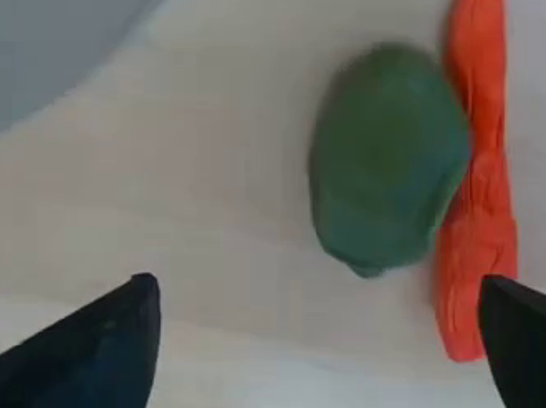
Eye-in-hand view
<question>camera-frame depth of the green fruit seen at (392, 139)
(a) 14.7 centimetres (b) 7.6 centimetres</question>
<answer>a</answer>
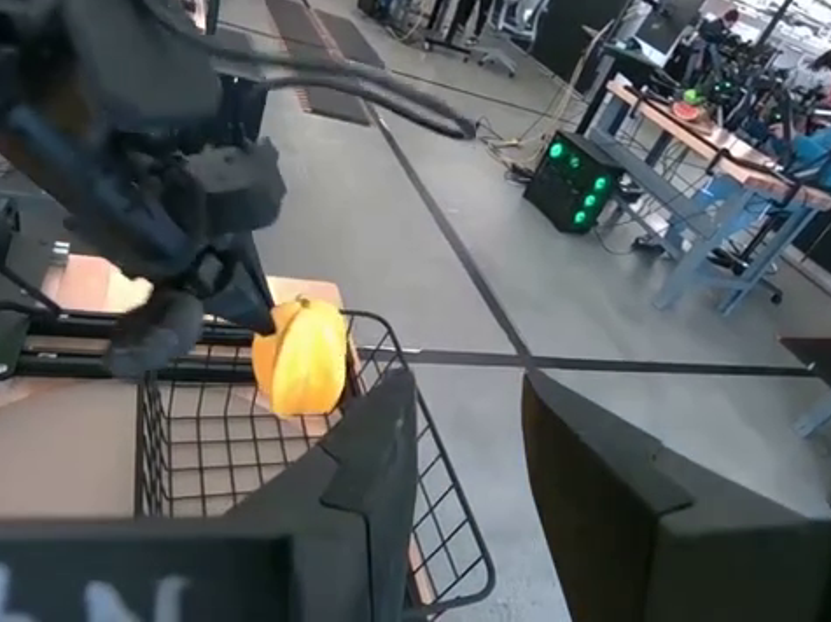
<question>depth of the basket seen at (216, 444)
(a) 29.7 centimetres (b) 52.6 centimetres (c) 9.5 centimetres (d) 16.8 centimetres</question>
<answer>b</answer>
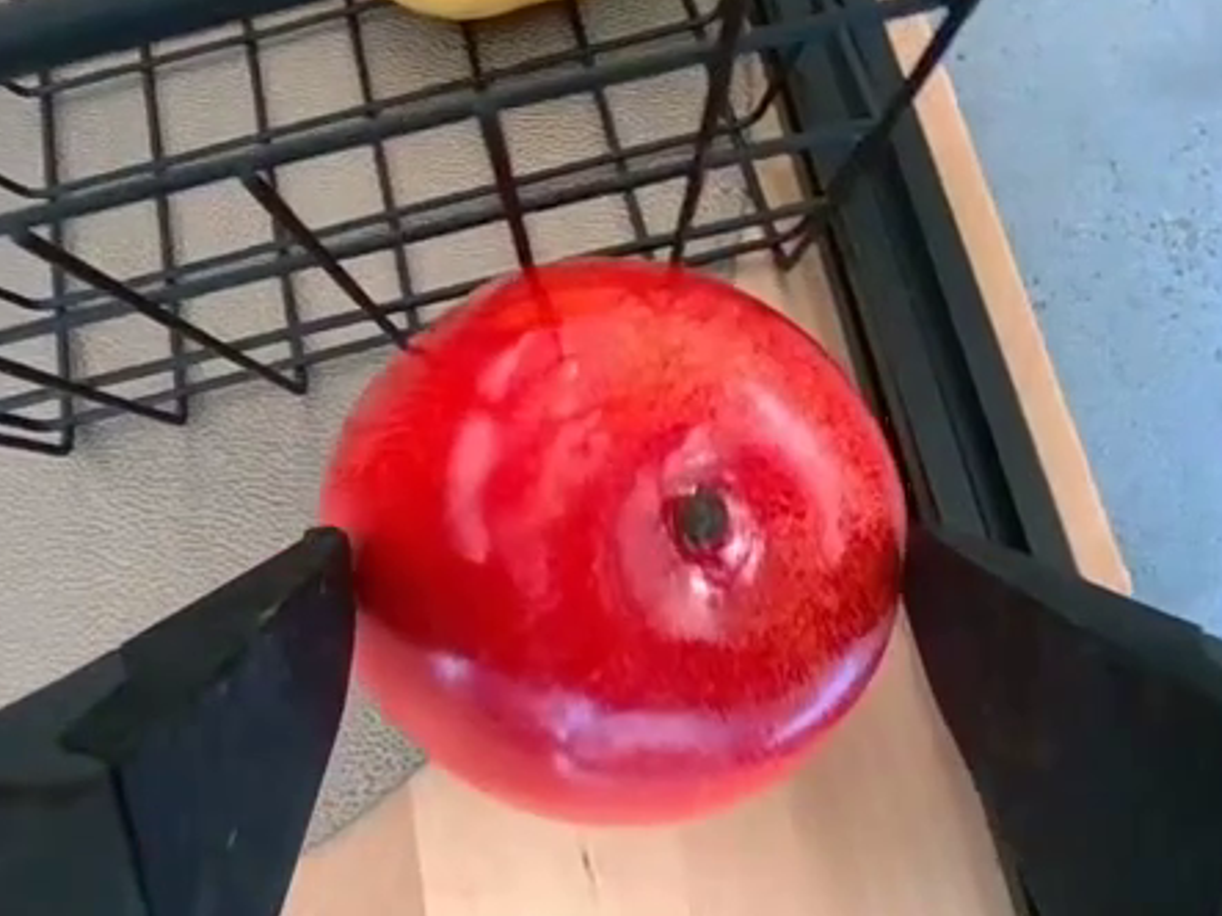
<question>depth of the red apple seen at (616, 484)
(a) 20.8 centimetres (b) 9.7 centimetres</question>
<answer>b</answer>
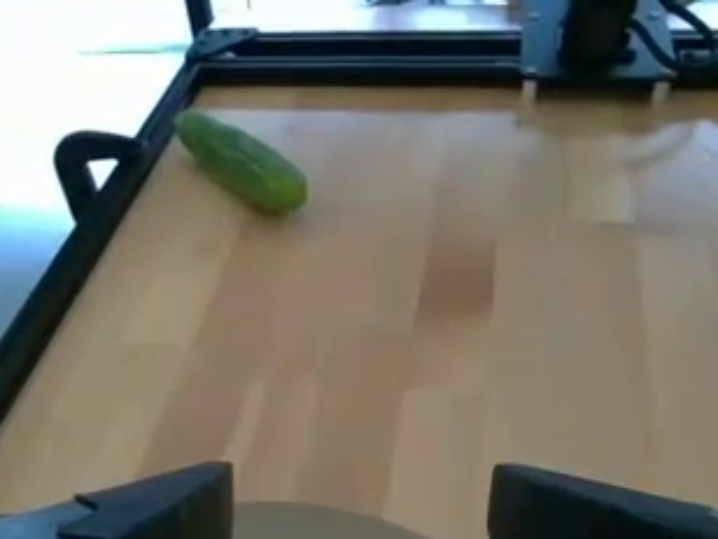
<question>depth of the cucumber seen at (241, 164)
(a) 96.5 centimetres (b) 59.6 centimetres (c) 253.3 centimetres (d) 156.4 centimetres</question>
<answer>b</answer>
